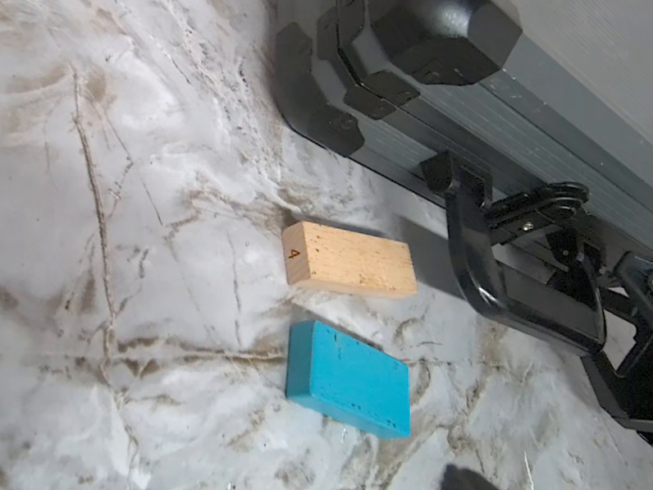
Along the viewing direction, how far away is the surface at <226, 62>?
~262 mm
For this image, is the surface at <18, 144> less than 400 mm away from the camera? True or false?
true
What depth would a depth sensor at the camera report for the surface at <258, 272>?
~240 mm
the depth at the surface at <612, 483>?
~418 mm
